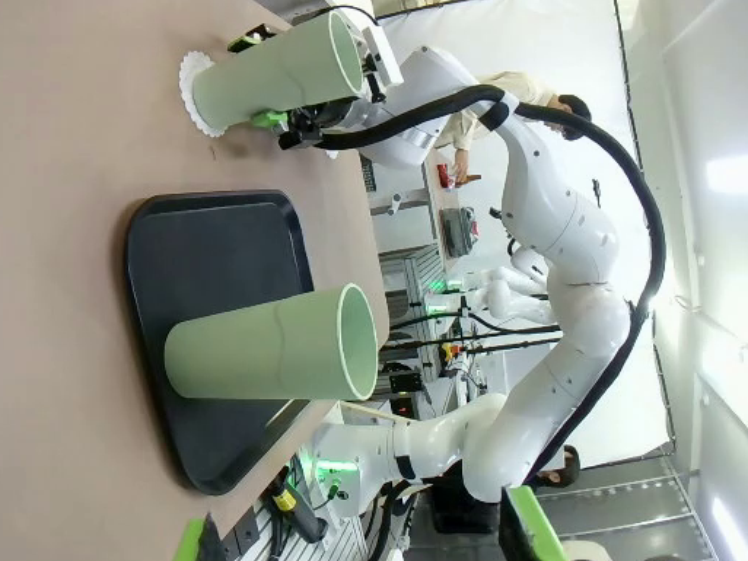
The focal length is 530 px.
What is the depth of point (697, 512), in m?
3.496
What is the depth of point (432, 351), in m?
2.481
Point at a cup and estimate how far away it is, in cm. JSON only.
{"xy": [299, 347], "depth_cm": 35.3}
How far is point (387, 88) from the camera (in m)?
0.573
